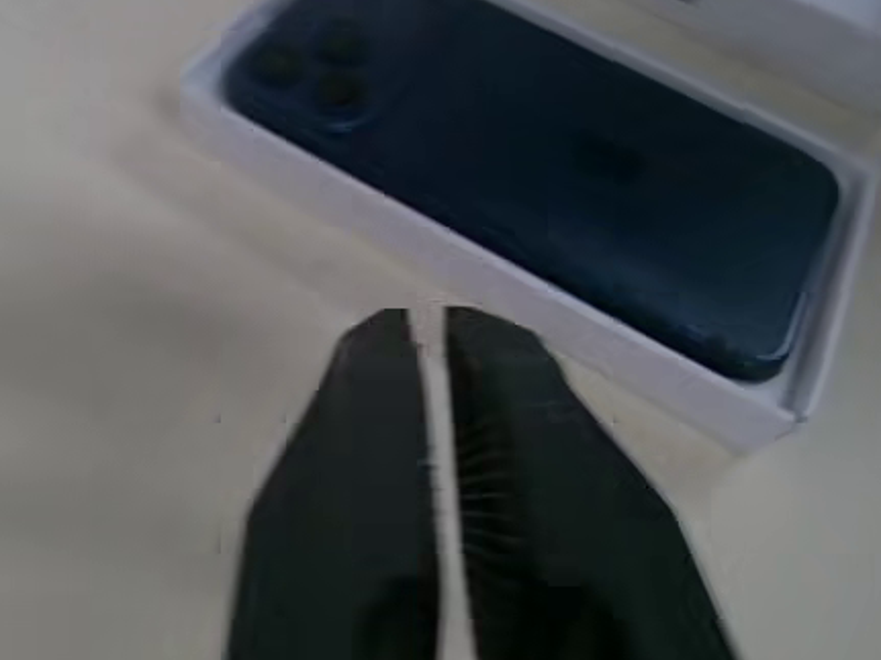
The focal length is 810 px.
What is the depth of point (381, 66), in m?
0.22
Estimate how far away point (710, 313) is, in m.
0.19
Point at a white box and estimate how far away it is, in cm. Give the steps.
Pixel: (381, 219)
Opposite edges: (258, 3), (838, 326)
Size in pixels = √((838 − 258)² + (326 − 3)²) = 664 px
Physical size ≈ 18.1 cm
Depth = focal length × physical size / size in pixels = 810 × 18.1 / 664 = 22.1 cm
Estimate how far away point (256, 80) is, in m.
0.21
